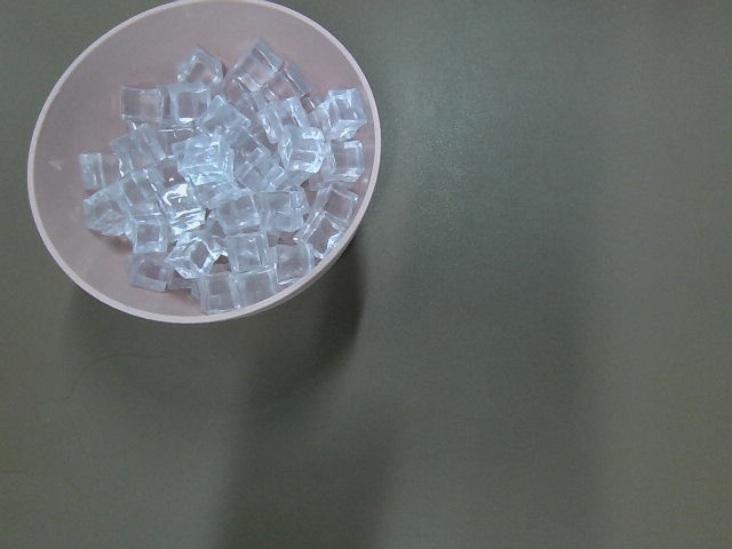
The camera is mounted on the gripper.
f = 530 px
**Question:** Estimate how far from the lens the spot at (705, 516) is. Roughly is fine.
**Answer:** 33 centimeters

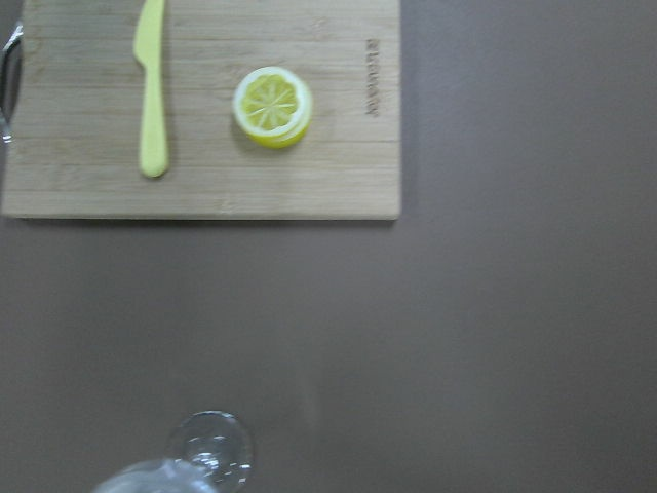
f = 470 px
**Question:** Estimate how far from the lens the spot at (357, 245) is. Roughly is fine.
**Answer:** 41 centimeters

